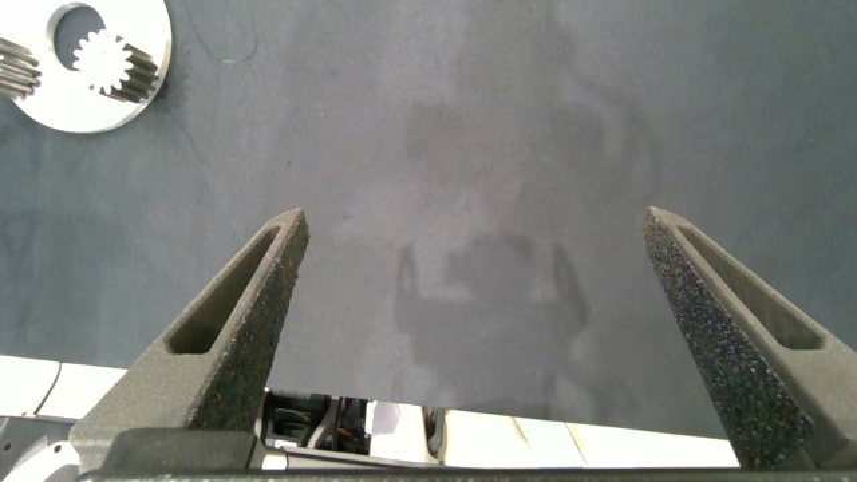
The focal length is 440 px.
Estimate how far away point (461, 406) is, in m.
0.310
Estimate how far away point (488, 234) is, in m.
0.304
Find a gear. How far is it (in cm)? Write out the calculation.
Position in the image: (117, 67)
Opposite edges: (102, 94), (128, 43)
Size in pixels = √((128 − 102)² + (94 − 43)²) = 57 px
True size ≈ 3.9 cm
Depth = focal length × true size ÷ size in pixels = 440 × 3.9 ÷ 57 = 30.1 cm
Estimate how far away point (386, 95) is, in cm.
30.6
